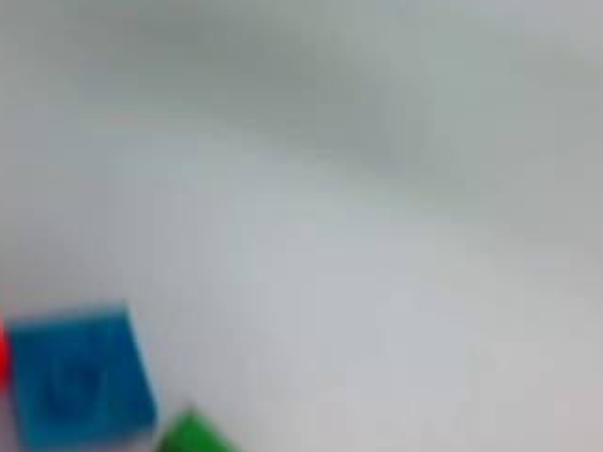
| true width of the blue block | 3.2 cm |
